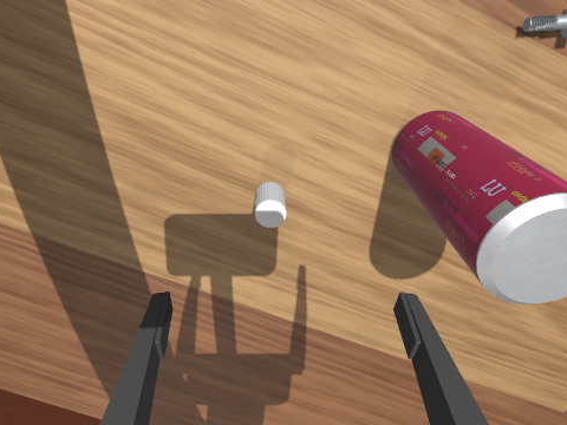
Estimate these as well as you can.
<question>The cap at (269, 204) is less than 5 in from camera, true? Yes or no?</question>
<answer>No</answer>
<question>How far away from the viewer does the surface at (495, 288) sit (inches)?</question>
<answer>I'd estimate 6.9 in.</answer>
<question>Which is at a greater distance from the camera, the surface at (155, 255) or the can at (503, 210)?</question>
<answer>Looks like the surface at (155, 255).</answer>
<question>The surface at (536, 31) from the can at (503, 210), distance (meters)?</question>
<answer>Roughly 0.156 m.</answer>
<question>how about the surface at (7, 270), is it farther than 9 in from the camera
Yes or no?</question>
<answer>Yes</answer>
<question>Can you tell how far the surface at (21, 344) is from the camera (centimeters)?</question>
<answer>It's roughly 35.7 cm from the lens.</answer>
